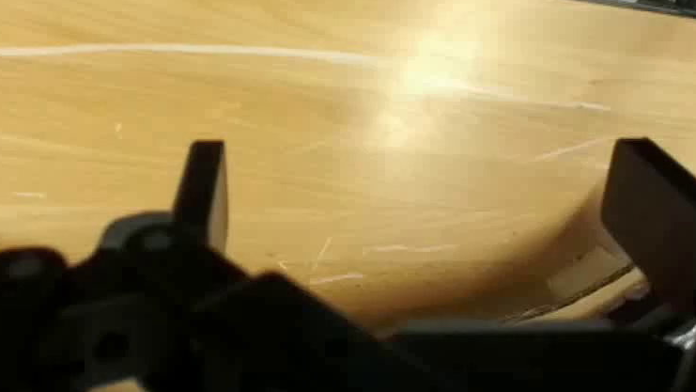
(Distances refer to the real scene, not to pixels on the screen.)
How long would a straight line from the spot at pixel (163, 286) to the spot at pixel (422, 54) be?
0.351 meters.

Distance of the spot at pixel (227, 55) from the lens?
0.383 meters.

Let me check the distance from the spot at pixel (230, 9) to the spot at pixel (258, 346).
0.314 meters.

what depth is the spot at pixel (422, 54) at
0.428 meters.

